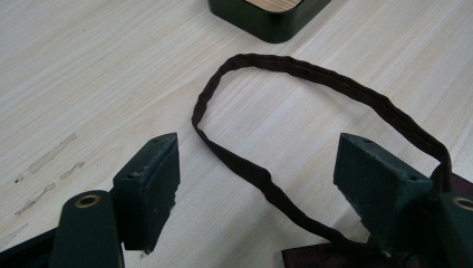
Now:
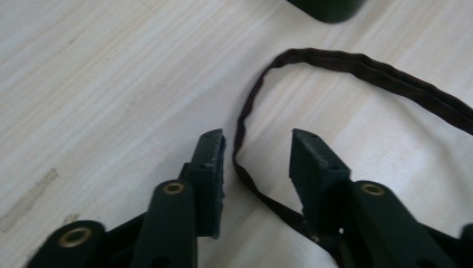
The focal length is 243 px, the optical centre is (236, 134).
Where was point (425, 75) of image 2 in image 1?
[341, 72]
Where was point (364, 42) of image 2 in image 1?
[297, 54]
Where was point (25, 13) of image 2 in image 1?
[76, 45]
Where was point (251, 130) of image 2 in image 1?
[212, 108]
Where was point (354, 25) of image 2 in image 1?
[290, 44]
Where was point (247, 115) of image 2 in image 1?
[209, 98]
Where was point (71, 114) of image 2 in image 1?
[92, 100]
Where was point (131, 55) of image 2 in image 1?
[137, 65]
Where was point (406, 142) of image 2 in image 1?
[325, 115]
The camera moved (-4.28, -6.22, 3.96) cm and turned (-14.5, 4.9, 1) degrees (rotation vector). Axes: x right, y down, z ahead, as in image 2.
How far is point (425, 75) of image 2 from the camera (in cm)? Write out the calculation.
Match in image 1: (341, 72)
Lens distortion: small
With the camera's turn undone = (341, 72) rotated by (14.5, -4.9, -1) degrees = (325, 2)
Shift in x = 325 - 425 = -100 px
Pixels from centre = 325 - 236 = 89 px
Depth = (focal length × move right - pixels from centre × move ahead) / shift = (243 × (-4.28) - 89 × 3.96) / (-100) = (-1040.04 - 352.44) / (-100) = -1392.48 / (-100) = 13.9 cm
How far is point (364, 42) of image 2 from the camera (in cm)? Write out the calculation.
Match in image 1: (297, 54)
Lens distortion: small
With the camera's turn undone = (297, 54) rotated by (14.5, -4.9, -1) degrees = (279, -21)
Shift in x = 279 - 364 = -85 px
Pixels from centre = 279 - 236 = 43 px
Depth = (focal length × move right - pixels from centre × move ahead) / shift = (243 × (-4.28) - 43 × 3.96) / (-85) = (-1040.04 - 170.28) / (-85) = -1210.32 / (-85) = 14.2 cm
